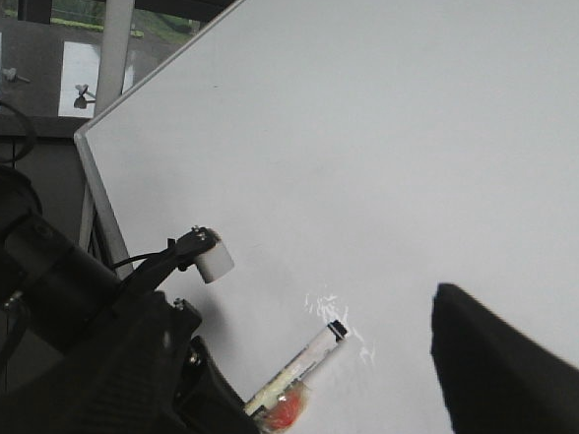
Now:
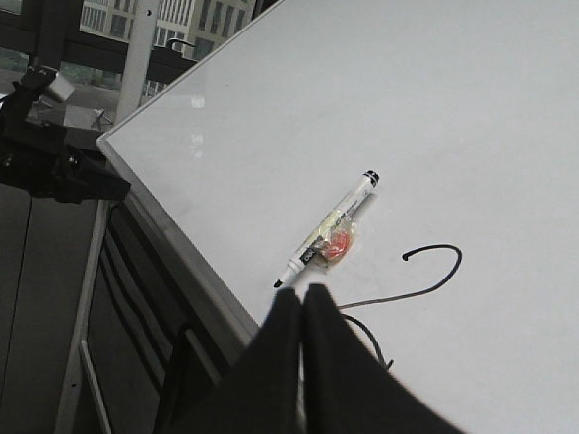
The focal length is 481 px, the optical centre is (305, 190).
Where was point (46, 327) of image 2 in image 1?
hidden
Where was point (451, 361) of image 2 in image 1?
out of view
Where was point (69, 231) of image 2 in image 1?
[56, 220]
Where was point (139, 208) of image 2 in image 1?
[109, 249]
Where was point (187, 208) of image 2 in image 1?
hidden
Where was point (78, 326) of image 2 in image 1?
hidden
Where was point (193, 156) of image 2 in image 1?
[170, 190]
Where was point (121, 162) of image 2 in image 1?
[97, 175]
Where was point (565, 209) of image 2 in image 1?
out of view
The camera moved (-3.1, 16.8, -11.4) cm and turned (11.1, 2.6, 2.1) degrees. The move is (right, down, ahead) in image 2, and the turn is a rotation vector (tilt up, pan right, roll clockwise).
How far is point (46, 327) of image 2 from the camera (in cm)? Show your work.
Same point in image 1: hidden, so can't triangulate
Estimated depth ≈ 104.3 cm
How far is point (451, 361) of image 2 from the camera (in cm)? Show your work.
Same point in image 1: out of view, so can't triangulate
Estimated depth ≈ 31.5 cm
